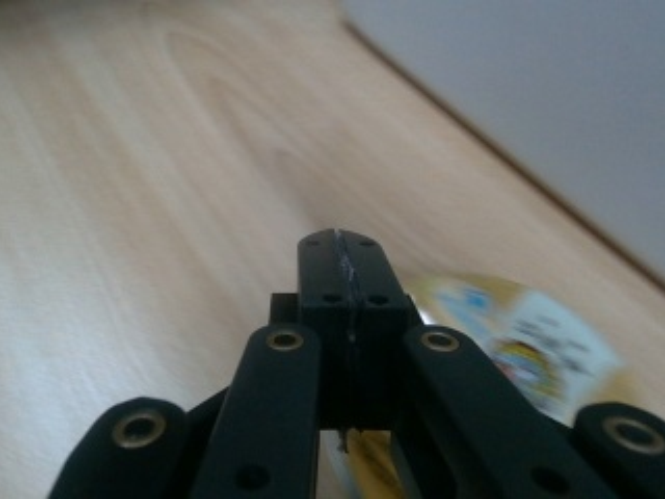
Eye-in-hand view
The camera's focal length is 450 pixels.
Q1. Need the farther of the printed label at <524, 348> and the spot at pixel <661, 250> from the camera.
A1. spot at pixel <661, 250>

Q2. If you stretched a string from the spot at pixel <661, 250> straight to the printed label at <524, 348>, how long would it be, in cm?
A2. 7.1

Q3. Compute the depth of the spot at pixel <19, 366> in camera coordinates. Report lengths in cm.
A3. 12.3

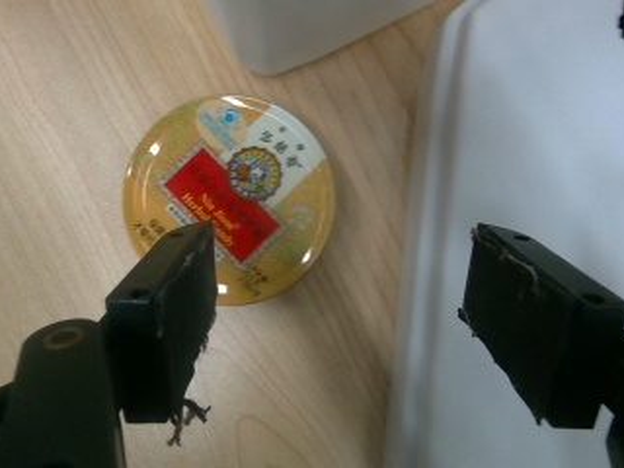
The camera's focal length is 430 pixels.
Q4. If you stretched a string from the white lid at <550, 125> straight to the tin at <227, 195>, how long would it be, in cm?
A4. 10.9

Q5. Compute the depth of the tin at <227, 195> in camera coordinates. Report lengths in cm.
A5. 13.8

